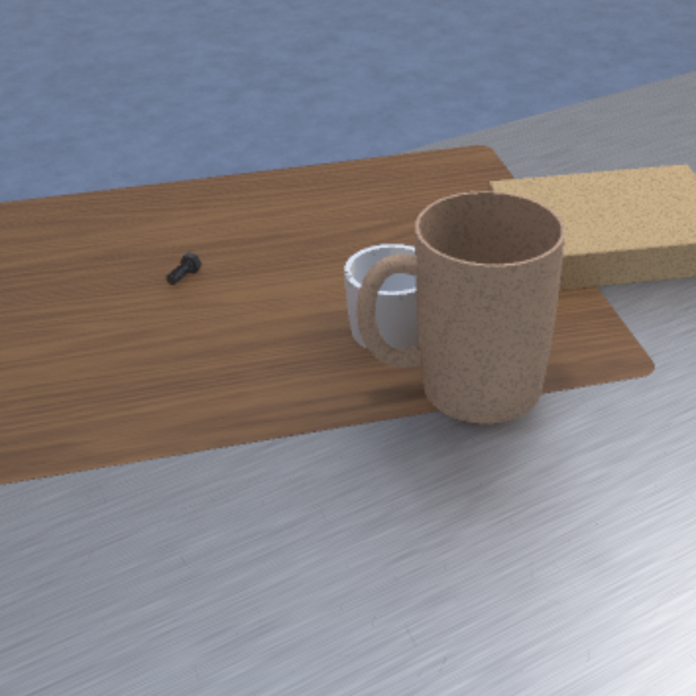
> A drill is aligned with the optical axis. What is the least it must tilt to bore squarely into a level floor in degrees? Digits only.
54
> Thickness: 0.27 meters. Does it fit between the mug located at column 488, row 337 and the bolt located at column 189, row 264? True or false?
false
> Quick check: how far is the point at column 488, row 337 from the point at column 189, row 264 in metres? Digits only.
0.24
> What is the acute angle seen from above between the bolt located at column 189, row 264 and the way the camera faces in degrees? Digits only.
29
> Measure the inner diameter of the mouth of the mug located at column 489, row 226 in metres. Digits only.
0.07
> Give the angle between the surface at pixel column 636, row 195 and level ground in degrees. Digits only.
0
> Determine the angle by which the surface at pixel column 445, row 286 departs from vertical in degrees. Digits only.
1
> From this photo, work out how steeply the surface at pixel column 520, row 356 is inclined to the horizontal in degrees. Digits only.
87
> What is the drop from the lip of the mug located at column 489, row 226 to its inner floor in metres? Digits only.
0.10
